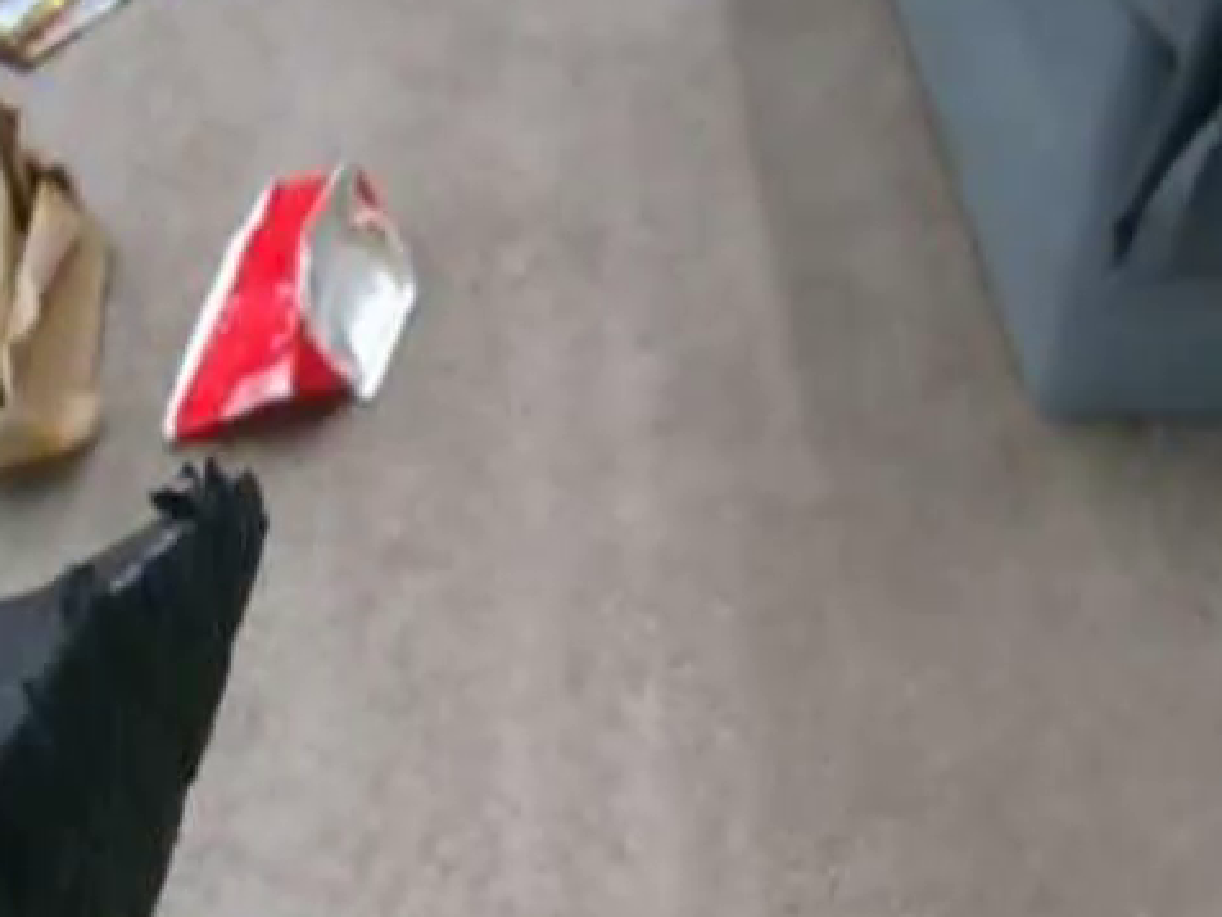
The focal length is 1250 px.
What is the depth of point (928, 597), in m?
0.57
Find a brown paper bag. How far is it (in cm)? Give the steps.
Location: (24, 386)
Opposite edges: (9, 471), (58, 166)
Size in the image = √((58 - 9)² + (471 - 166)²) = 309 px
Actual size ≈ 14.6 cm
Depth = focal length · actual size / size in the image = 1250 · 14.6 / 309 = 59.1 cm
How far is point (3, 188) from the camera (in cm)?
62.6
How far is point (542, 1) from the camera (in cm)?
85.8
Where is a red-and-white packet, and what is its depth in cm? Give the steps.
Location: (306, 309)
Opposite edges: (211, 284), (392, 357)
Size in the image = √((392 - 211)² + (357 - 284)²) = 195 px
Actual size ≈ 9.9 cm
Depth = focal length · actual size / size in the image = 1250 · 9.9 / 195 = 63.5 cm
